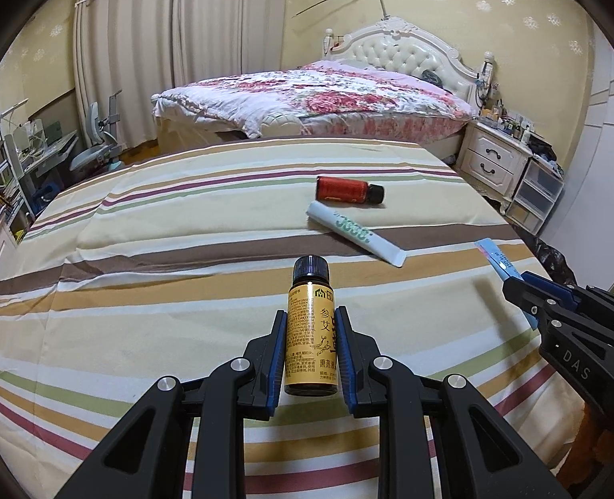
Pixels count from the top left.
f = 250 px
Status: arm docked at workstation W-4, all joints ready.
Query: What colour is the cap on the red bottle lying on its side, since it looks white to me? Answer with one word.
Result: Black
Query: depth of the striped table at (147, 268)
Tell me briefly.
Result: Along the camera's viewing axis, the striped table at (147, 268) is 7.0 inches out.
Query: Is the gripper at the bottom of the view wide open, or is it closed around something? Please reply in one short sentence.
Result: It is closed around a small bottle.
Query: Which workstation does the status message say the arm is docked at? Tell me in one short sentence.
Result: The arm is docked at workstation W-4.
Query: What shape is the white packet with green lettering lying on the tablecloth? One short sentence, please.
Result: It is a long, thin, flat stick shape.
